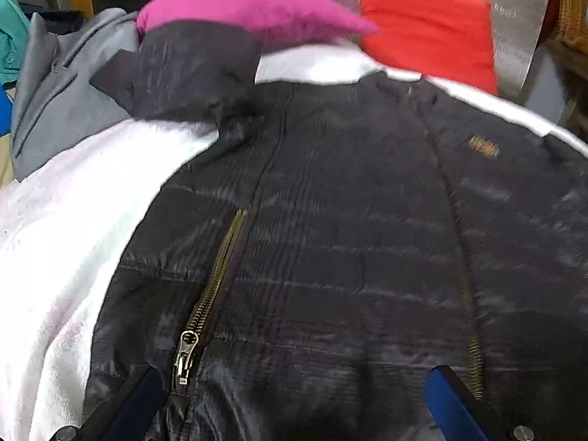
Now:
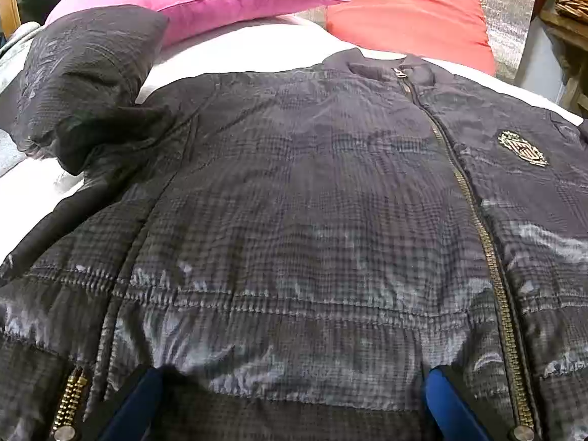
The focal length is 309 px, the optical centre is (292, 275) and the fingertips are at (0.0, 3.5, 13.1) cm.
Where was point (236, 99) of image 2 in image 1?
[305, 103]
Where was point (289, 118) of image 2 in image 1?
[338, 119]
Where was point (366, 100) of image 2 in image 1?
[386, 112]
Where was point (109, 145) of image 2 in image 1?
[241, 117]
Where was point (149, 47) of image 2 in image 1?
[257, 61]
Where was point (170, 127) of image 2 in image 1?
[269, 114]
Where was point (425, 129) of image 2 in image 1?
[419, 132]
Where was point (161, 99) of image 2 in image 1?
[261, 96]
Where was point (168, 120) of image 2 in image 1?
[269, 110]
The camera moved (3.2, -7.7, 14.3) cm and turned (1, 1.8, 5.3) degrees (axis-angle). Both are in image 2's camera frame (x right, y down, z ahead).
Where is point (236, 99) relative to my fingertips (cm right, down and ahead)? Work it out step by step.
Same point in image 1: (305, 103)
Lens distortion: too large to triangulate
Depth ≈ 22.5 cm
Right of the camera ≈ -4.6 cm
Down from the camera ≈ -14.7 cm
From the fingertips = (right, down, depth) - fingertips = (-4.6, -14.7, 22.5) - (0.0, 3.5, 13.1) = (-4.6, -18.2, 9.4) cm
Would closing now pinch that exact spot? no
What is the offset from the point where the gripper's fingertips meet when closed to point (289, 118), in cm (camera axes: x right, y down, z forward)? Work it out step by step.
Same point in image 1: (338, 119)
Lens distortion: too large to triangulate
Depth ≈ 19.7 cm
Right of the camera ≈ -0.2 cm
Down from the camera ≈ -11.0 cm
From the fingertips = (right, down, depth) - fingertips = (-0.2, -11.0, 19.7) - (0.0, 3.5, 13.1) = (-0.2, -14.5, 6.6) cm
Would closing now pinch that exact spot? no
